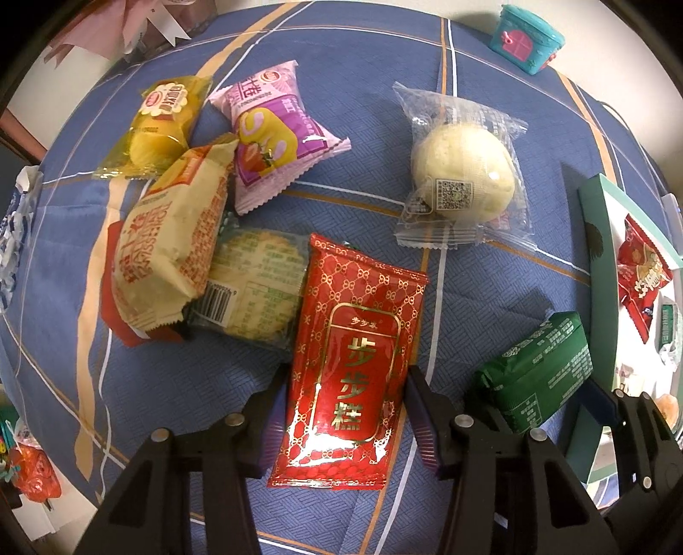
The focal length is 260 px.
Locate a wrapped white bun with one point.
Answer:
(463, 169)

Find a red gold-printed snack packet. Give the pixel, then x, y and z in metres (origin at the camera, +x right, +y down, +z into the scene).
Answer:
[352,342], at (0.003, 0.017, 0.106)

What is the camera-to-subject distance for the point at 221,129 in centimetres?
15.4

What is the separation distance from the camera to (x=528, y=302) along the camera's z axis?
0.141 meters

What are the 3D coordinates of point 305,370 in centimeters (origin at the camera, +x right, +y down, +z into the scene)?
(-1.6, 2.8, 10.1)

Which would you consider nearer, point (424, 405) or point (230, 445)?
point (230, 445)

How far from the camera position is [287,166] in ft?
0.401

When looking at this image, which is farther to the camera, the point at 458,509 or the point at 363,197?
the point at 363,197

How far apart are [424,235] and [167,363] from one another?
0.171 metres

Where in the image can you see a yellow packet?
(160, 124)

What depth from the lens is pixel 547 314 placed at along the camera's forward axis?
0.459 feet

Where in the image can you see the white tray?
(598, 265)

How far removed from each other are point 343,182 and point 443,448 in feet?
0.478

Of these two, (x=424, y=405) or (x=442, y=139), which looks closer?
(x=424, y=405)

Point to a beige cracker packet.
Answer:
[171,248]

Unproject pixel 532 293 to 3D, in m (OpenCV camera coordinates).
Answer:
(0.123, -0.004, 0.142)

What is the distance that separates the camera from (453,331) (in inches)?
5.44

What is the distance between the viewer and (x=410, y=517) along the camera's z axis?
121 mm

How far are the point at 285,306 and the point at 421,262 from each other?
0.078m

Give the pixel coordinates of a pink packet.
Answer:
(273,132)

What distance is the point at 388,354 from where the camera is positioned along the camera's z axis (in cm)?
11.1

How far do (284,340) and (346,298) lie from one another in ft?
0.121

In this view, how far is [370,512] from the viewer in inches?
4.81
